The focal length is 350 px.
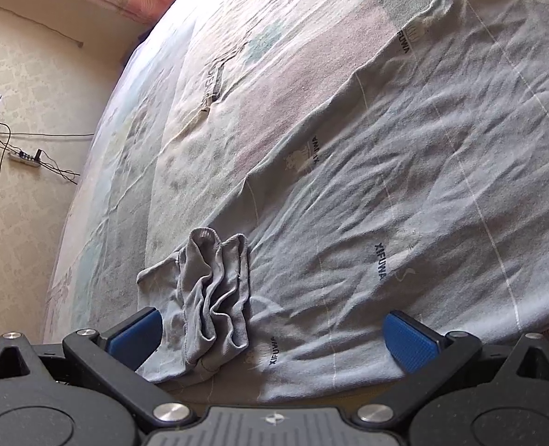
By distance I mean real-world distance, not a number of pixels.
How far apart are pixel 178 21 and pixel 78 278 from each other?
0.766m

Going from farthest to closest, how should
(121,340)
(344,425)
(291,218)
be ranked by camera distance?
(291,218) > (121,340) > (344,425)

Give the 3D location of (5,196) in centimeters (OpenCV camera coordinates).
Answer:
(-142.7, -15.1, 142.5)

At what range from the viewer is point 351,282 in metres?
0.166

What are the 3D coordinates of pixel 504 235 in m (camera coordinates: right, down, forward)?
(0.092, 0.005, 0.116)

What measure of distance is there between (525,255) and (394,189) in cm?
7.3

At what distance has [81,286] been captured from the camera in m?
0.618

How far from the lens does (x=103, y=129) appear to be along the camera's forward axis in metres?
1.111

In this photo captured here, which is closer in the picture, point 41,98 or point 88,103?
point 41,98

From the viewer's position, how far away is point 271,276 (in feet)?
0.681

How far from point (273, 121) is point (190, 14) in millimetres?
701

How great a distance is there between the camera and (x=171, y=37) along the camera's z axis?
2.663 feet

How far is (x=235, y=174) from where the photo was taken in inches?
11.45

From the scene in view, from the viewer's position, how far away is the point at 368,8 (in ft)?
0.769

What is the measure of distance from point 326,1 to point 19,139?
202.5 centimetres

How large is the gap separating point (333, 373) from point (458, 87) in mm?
156

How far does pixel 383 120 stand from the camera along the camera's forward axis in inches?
7.04

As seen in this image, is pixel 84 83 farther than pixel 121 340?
Yes

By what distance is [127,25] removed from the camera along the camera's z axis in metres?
2.233

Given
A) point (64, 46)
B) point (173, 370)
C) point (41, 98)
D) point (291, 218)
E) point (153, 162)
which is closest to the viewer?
point (291, 218)

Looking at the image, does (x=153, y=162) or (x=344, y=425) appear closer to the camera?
(x=344, y=425)

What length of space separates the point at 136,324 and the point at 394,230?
11.9 cm

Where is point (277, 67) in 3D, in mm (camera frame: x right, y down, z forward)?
(3, -149, 308)
